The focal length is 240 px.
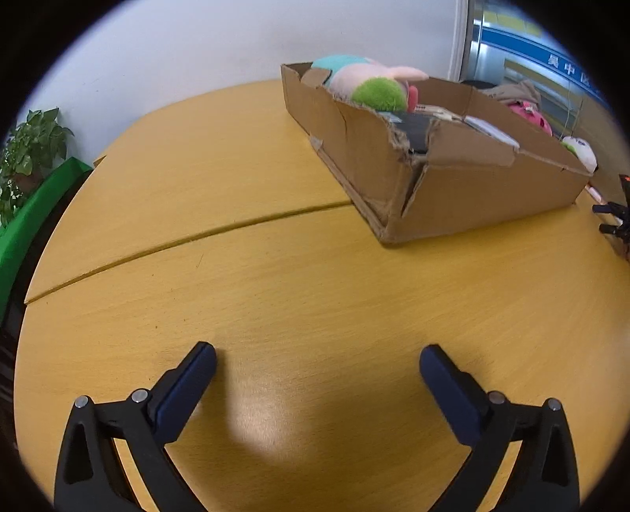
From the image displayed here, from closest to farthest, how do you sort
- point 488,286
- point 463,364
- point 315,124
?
point 463,364 < point 488,286 < point 315,124

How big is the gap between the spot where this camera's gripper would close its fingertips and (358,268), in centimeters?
4.5

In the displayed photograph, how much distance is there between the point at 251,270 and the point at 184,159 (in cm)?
21.1

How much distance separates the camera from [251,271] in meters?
0.14

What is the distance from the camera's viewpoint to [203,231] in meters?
0.16

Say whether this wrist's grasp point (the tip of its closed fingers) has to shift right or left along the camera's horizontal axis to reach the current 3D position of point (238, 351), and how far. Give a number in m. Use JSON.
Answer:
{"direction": "left", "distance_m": 0.037}

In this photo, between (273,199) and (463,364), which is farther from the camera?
(273,199)

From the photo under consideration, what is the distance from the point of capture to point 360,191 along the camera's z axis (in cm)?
15.9

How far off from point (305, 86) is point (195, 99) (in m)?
0.61

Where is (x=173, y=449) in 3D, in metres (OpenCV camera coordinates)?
(-0.068, 0.083, 0.076)

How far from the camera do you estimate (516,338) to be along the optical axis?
0.348 feet

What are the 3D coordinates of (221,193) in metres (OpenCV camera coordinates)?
(-0.081, -0.067, 0.188)

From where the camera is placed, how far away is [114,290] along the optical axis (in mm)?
127

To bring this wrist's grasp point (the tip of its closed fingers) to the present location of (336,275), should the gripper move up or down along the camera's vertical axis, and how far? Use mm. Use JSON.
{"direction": "up", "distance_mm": 33}

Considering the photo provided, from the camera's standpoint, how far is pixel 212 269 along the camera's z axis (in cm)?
13.8

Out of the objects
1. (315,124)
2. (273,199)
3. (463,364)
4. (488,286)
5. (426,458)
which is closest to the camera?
(426,458)

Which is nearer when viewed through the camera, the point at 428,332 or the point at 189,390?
the point at 189,390

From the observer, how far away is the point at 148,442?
0.04m

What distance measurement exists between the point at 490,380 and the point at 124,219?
1.007 ft

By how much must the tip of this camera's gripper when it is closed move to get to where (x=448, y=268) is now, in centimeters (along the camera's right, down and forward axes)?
(8.4, -3.8, 0.8)

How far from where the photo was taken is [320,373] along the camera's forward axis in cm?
10.3

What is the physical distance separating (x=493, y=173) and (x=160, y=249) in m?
0.22

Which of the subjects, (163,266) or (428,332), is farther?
(163,266)

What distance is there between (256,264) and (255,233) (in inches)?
1.10

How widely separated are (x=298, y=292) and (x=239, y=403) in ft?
0.21

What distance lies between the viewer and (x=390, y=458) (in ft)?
0.26

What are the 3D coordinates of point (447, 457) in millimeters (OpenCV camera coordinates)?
(60, 85, 74)
